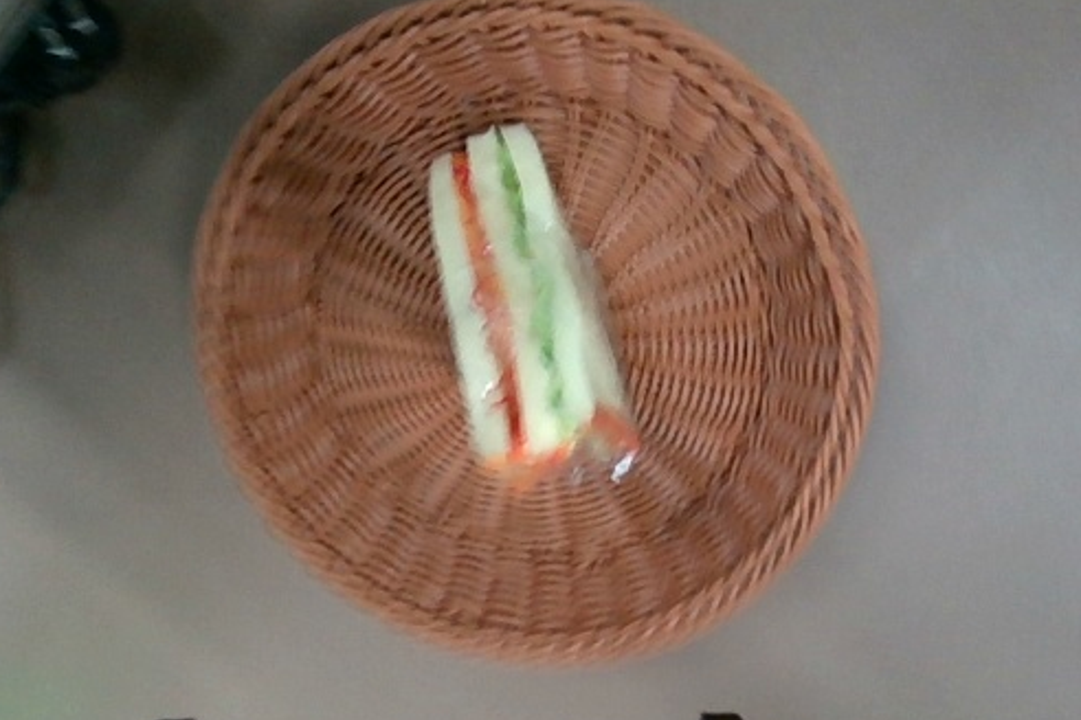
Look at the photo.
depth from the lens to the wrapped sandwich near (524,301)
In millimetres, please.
312mm
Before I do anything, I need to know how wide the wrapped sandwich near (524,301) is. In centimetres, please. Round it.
6cm
